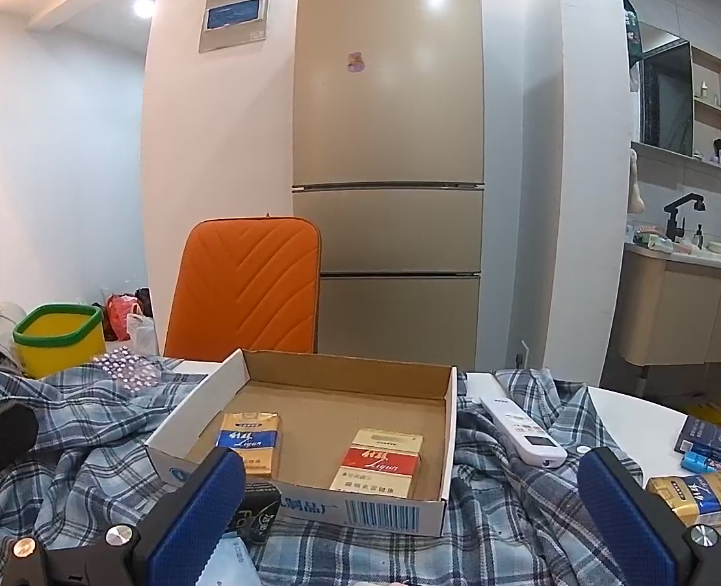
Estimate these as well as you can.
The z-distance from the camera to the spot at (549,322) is 115.9 cm.
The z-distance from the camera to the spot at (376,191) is 105.0 cm.
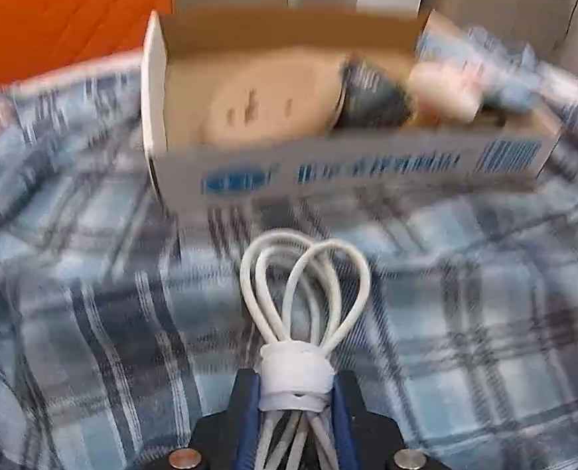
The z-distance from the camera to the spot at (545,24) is 132.0 cm.
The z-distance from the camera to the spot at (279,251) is 15.3 cm.
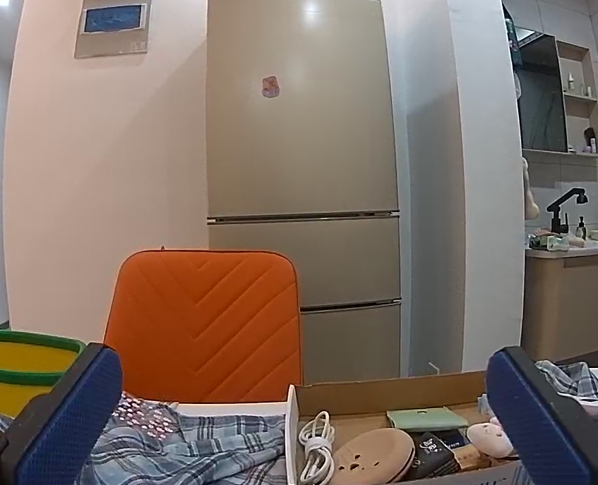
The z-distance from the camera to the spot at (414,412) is 41.2 cm.
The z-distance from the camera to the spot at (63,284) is 155.6 cm.
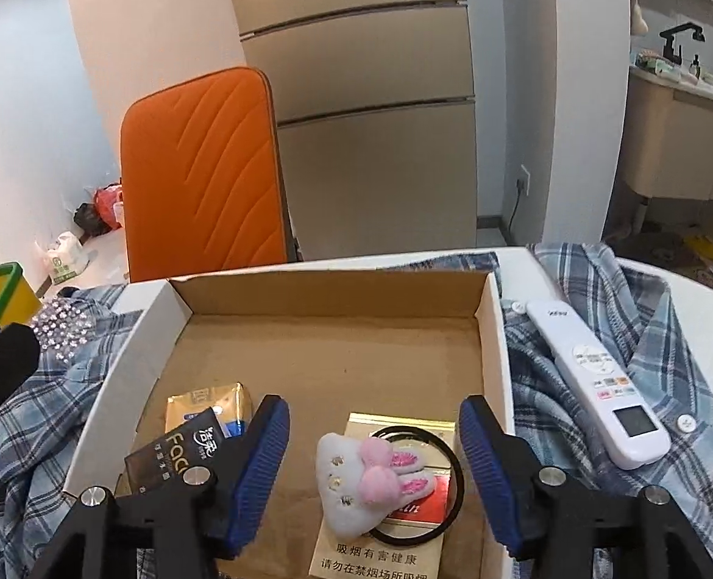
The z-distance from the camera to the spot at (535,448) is 16.9 cm.
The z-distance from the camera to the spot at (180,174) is 50.3 cm.
